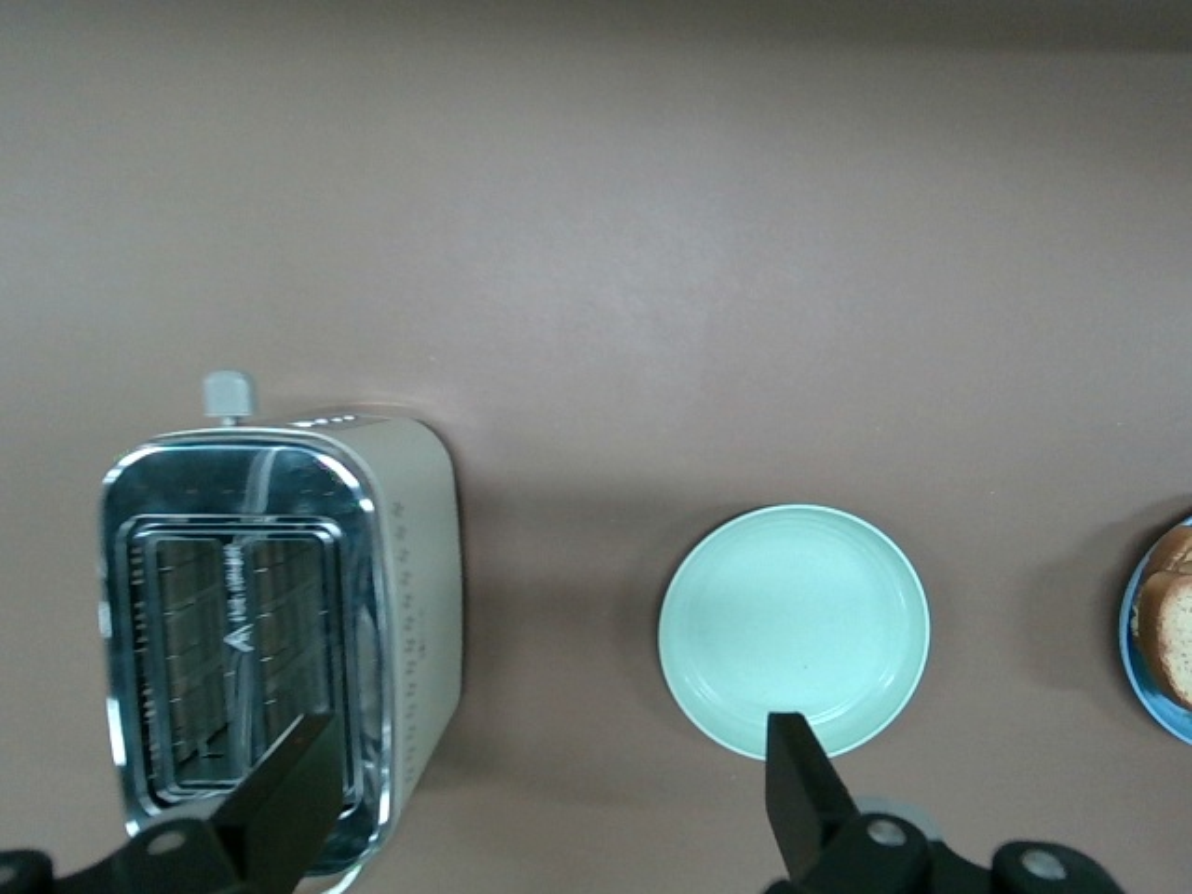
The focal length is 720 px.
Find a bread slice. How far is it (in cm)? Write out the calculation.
Pixel: (1164, 600)
Endpoints: (1164, 572), (1164, 693)
Size in the image = 693 − 572 = 121 px
True size ≈ 8.4 cm
Distance from the camera = focal length × true size ÷ size in the image = 720 × 8.4 ÷ 121 = 50.0 cm
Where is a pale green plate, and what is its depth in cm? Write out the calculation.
Pixel: (796, 606)
Endpoints: (660, 631), (928, 631)
Size in the image = 928 − 660 = 268 px
True size ≈ 19.8 cm
Distance from the camera = focal length × true size ÷ size in the image = 720 × 19.8 ÷ 268 = 53.2 cm
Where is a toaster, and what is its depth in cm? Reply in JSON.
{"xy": [284, 568], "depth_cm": 40.8}
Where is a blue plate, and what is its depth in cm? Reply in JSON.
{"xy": [1157, 703], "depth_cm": 54.0}
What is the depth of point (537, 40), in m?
0.511
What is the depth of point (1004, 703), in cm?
55.5
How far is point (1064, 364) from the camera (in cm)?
52.4
